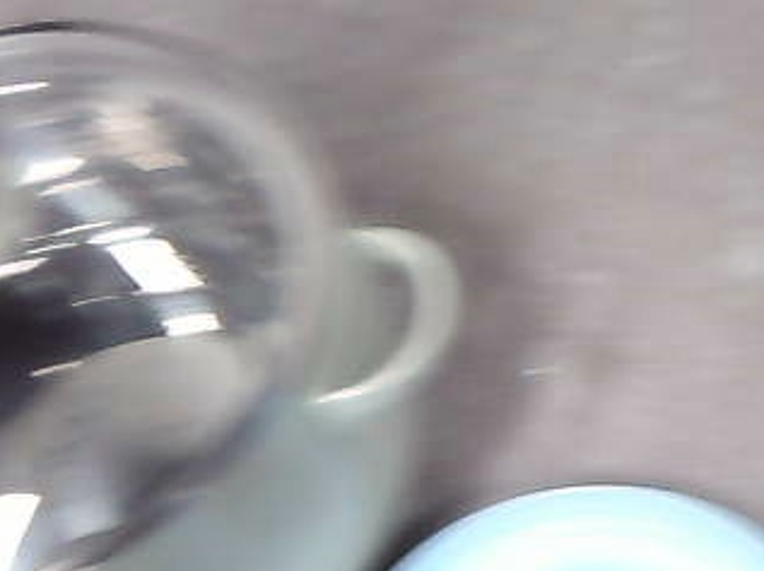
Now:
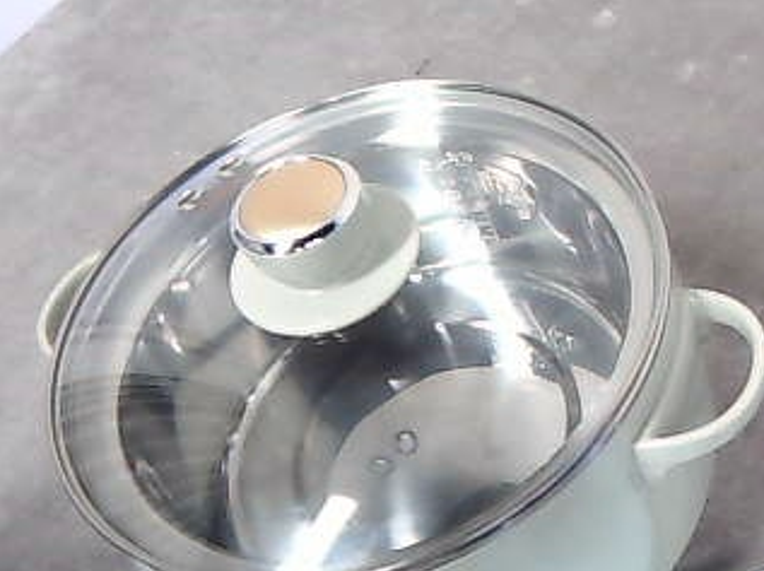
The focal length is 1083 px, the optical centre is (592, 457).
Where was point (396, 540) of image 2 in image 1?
[73, 533]
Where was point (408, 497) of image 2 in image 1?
[85, 485]
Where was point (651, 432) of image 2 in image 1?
[338, 382]
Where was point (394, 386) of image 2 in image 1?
[46, 371]
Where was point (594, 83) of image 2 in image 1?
[236, 16]
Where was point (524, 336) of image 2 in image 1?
[190, 297]
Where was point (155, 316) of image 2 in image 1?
out of view
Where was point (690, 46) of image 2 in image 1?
out of view
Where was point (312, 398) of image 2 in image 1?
out of view
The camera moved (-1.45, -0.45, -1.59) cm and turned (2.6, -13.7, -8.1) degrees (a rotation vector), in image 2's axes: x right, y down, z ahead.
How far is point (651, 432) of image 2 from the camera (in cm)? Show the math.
Same point in image 1: (338, 382)
Lens distortion: small
Corrected for the turn = (338, 382) rotated by (-2.6, 13.7, 8.1) degrees = (610, 417)
Disparity in x = 610 - 651 = -41 px
Pixels from centre = 610 - 592 = 18 px
Depth = (focal length · move right - pixels from centre · move ahead) / disparity = (1083 · (-1.45) - 18 · (-1.59)) / (-41) = (-1570.35 - (-28.62)) / (-41) = -1541.73 / (-41) = 37.6 cm
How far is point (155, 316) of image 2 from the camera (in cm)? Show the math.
Same point in image 1: out of view, so can't triangulate
Depth by eye ≈ 43.4 cm
